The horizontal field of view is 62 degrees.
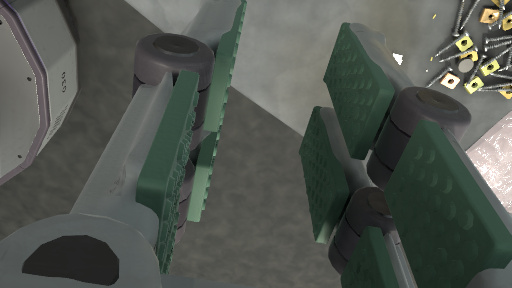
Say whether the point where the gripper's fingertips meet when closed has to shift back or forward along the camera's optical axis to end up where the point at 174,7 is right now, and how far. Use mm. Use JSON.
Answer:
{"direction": "forward", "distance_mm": 252}

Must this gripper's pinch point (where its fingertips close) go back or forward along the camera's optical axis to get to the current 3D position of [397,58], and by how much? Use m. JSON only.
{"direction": "forward", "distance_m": 0.271}

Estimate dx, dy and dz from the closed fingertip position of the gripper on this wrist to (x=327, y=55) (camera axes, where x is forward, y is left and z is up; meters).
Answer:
(0.273, -0.061, 0.073)

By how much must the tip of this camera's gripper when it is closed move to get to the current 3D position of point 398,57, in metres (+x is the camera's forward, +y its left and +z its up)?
(0.271, -0.127, 0.070)

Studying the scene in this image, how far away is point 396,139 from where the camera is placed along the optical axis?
0.092 meters

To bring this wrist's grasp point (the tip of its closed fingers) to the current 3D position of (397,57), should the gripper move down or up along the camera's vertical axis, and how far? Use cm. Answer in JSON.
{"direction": "up", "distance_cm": 7.0}

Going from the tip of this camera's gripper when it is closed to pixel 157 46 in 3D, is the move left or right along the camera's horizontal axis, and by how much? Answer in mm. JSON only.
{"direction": "left", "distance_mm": 25}

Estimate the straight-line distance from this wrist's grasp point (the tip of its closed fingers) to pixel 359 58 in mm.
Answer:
30

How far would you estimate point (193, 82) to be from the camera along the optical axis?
0.250 feet

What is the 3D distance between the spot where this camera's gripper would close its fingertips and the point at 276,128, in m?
1.040

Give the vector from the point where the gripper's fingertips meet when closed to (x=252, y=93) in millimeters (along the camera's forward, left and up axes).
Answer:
(296, 10, 40)

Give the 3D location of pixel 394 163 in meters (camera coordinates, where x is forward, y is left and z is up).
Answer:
(0.093, -0.030, -0.004)

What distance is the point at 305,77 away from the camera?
1.358 feet

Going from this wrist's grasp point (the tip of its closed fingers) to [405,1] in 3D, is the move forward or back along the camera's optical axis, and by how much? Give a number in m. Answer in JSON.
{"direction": "forward", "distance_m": 0.244}

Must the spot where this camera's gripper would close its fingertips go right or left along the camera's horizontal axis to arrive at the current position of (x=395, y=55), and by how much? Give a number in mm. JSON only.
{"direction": "right", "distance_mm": 124}

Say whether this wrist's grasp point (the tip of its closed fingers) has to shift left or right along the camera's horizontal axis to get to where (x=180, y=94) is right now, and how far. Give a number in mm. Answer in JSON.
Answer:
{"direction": "left", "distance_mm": 19}

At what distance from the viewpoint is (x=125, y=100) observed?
1130mm
